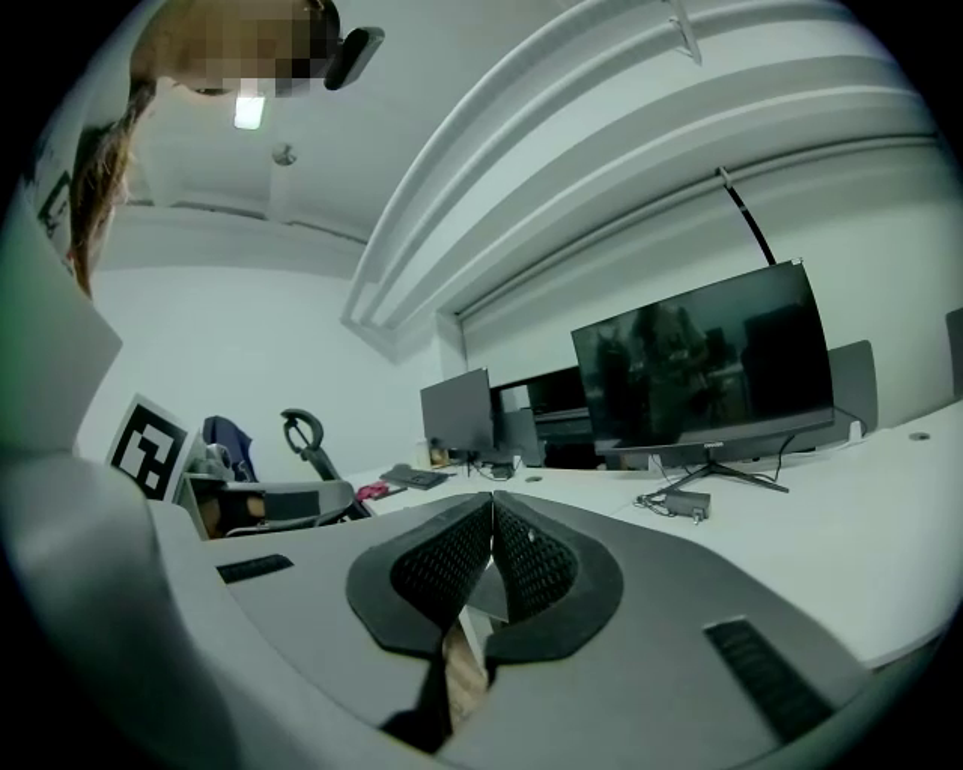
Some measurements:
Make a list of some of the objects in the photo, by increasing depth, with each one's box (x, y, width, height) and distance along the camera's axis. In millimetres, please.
black office chair: [281, 409, 91, 111], 558 mm
red cloth: [357, 481, 33, 20], 815 mm
black keyboard: [381, 465, 67, 25], 989 mm
large black monitor: [421, 370, 74, 81], 1071 mm

